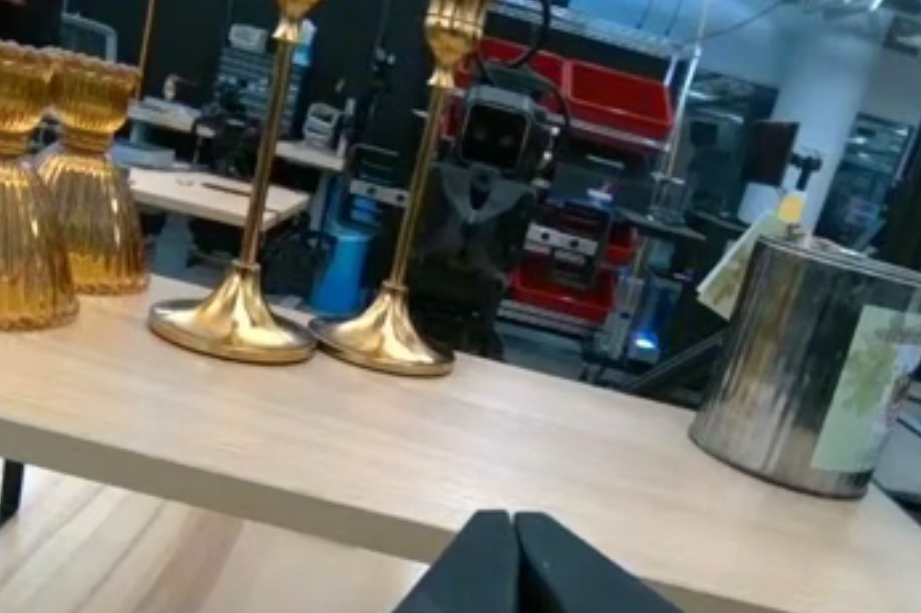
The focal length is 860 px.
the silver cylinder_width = 6.9 cm
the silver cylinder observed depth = 32.4 cm
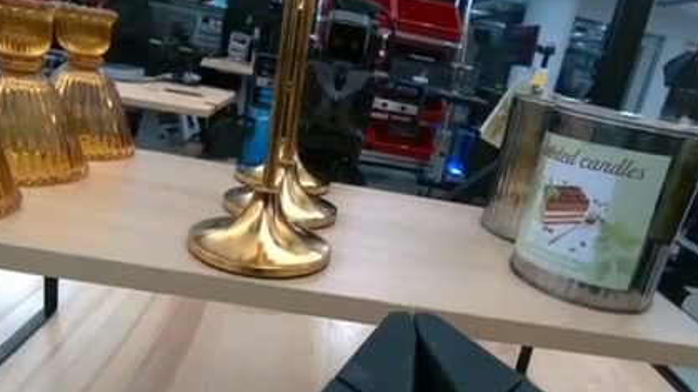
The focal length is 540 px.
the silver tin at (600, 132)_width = 6.9 cm
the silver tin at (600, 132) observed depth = 24.6 cm
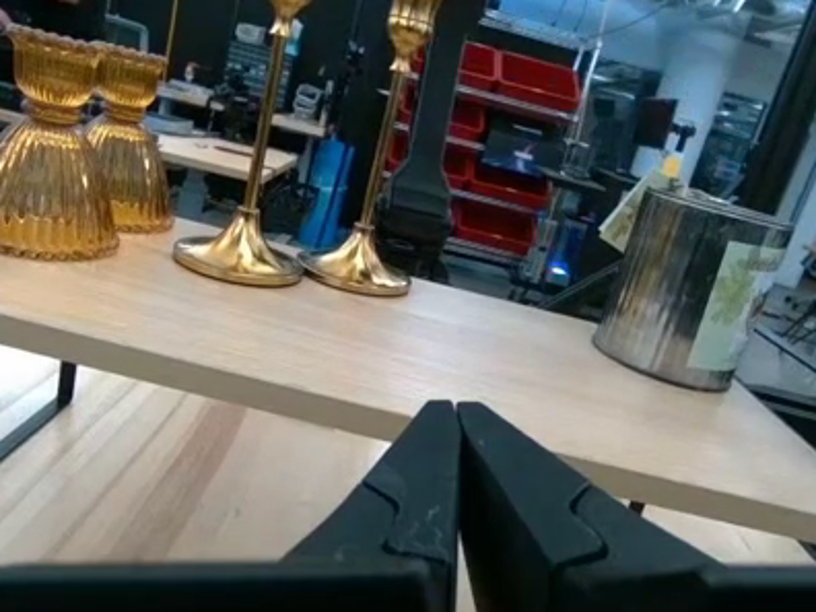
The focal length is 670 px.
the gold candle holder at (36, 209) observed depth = 28.8 cm
